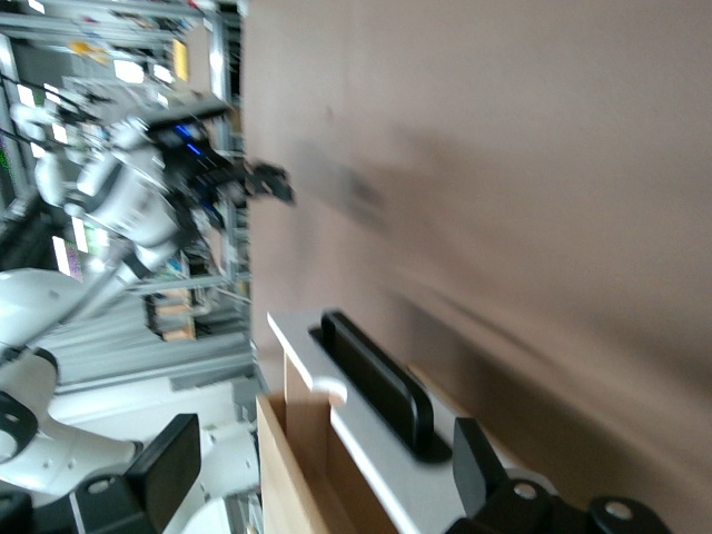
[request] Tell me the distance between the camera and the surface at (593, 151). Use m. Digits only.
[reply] 0.304
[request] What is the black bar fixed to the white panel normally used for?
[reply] Gripping to pull something open
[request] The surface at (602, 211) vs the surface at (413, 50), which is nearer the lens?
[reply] surface at (602, 211)
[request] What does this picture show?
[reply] A sideways view from a gripper shows a wooden drawer with a white front and a black handle on a brown surface, with white robot arms and metal framing in the background.
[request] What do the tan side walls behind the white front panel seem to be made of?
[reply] Light wood
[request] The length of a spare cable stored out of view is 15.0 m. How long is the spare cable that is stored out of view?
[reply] The spare cable is 15.0 m long.
